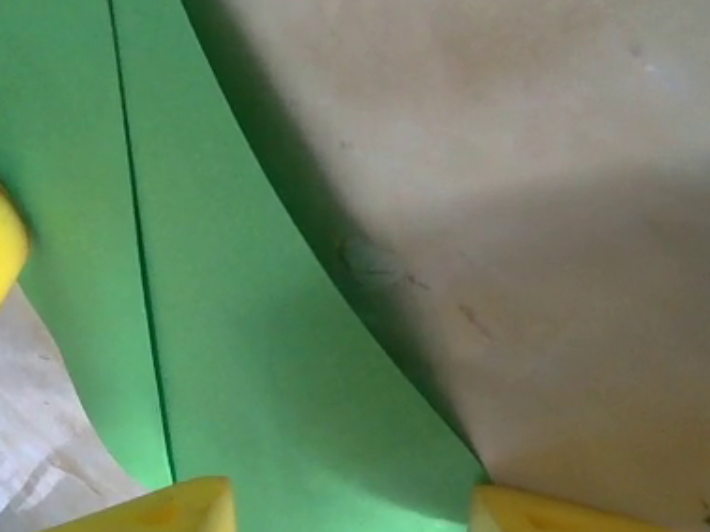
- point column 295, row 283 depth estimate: 9 cm
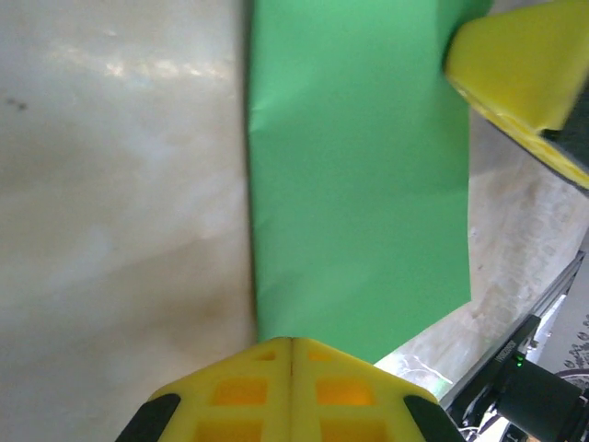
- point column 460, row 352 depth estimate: 26 cm
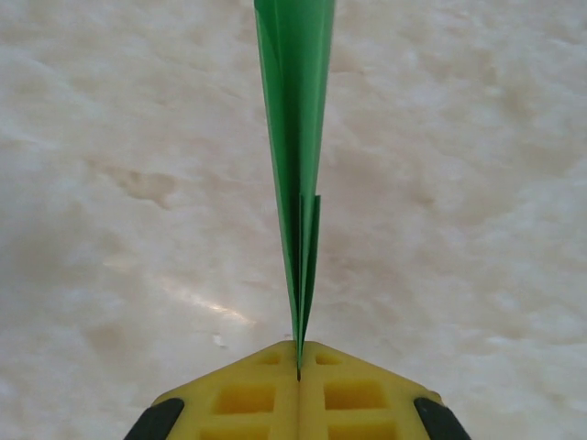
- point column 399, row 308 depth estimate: 27 cm
